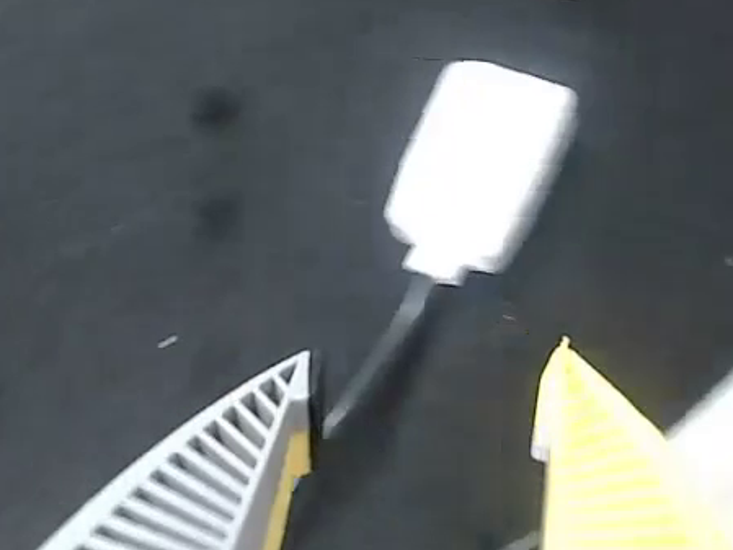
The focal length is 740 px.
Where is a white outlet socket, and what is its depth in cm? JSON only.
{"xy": [479, 172], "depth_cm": 18.2}
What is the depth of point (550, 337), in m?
0.18
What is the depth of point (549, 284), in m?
0.19
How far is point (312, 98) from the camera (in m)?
0.22
